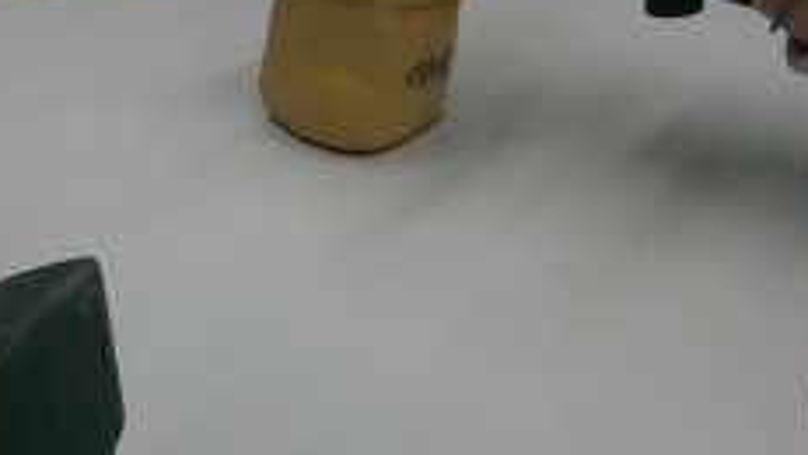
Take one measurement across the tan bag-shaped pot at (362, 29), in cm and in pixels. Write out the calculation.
True span ≈ 7.2 cm
Edges: (270, 14), (453, 43)
Apparent span = √((453 − 270)² + (43 − 14)²) = 185 px
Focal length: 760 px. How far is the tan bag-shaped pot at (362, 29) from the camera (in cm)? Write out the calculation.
Distance from the camera = focal length × true span / apparent span = 760 × 7.2 / 185 = 29.6 cm
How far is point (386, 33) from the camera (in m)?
0.280
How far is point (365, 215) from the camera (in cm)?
28.1
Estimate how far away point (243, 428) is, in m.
0.198
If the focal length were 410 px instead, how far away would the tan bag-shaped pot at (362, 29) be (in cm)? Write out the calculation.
Distance from the camera = focal length × true span / apparent span = 410 × 7.2 / 185 = 16.0 cm
